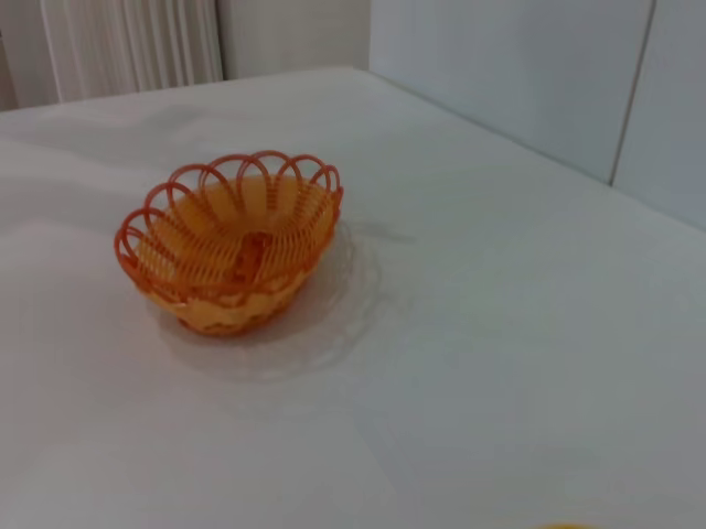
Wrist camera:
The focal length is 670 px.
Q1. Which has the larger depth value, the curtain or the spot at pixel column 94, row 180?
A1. The curtain.

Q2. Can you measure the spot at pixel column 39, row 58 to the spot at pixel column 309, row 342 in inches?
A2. Roughly 63.8 inches.

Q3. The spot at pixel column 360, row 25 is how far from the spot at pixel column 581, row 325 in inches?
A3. That's roughly 38.2 inches.

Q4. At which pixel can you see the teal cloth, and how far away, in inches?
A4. I can't spot any teal cloth.

